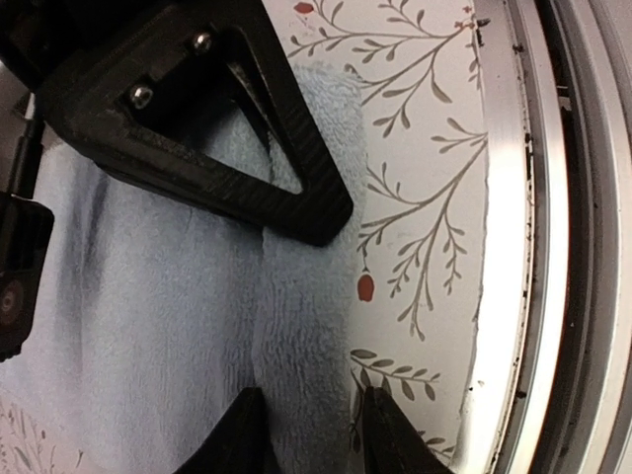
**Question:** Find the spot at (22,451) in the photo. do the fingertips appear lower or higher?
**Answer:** In the photo, the fingertips appear higher than the spot at (22,451).

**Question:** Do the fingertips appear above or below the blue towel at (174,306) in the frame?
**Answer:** The fingertips appear below the blue towel at (174,306) in the frame.

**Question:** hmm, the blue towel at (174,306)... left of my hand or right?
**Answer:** I'm going with left.

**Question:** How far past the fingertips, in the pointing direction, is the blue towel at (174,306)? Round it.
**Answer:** About 3 centimeters along the axis.

